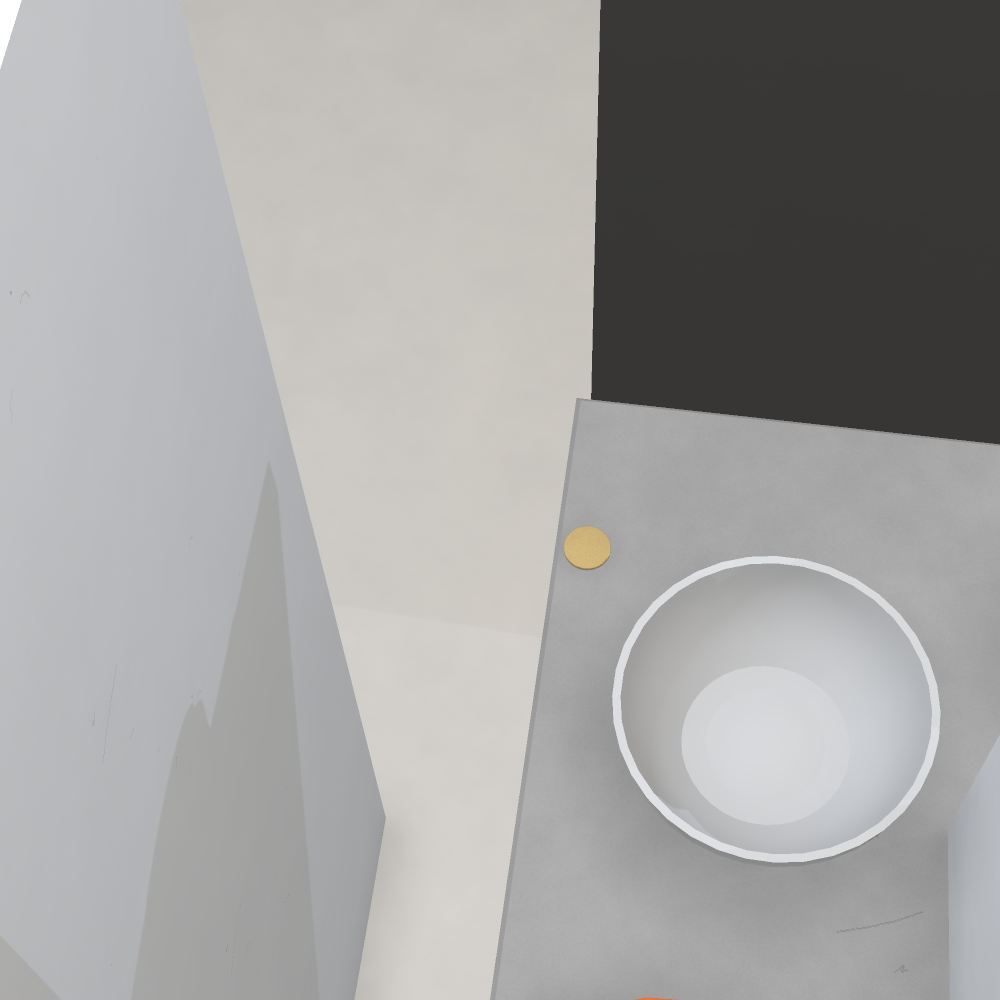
Q1. Give me the depth of the coin located at (587, 548). (in inches)
A1. 32.1 in

Q2. Please report the distance between the lens and the surface at (589, 714). (in inches)
A2. 30.9 in

Q3. how far away is the surface at (896, 726) from the camera in this shot
(in inches)
A3. 29.8 in

